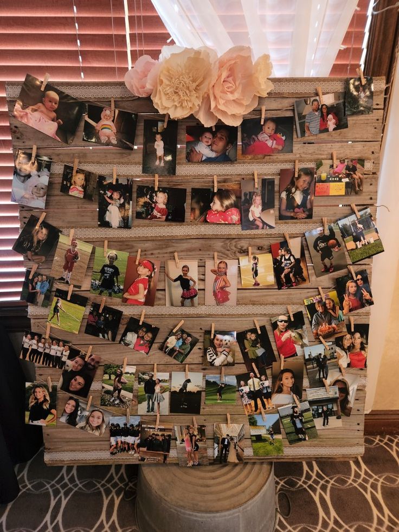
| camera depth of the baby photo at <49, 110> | 159 centimetres |
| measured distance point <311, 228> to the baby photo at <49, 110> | 81 centimetres |
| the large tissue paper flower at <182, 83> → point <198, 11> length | 26 centimetres |
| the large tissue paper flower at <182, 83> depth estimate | 149 centimetres |
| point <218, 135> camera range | 161 centimetres |
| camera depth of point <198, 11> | 160 centimetres |
